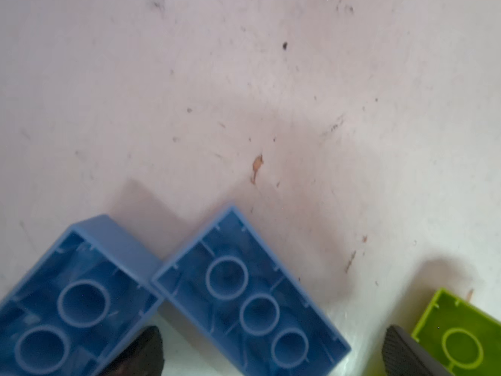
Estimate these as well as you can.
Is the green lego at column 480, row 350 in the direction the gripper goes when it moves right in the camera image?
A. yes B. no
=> A
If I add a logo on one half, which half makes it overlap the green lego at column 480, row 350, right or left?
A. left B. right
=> B
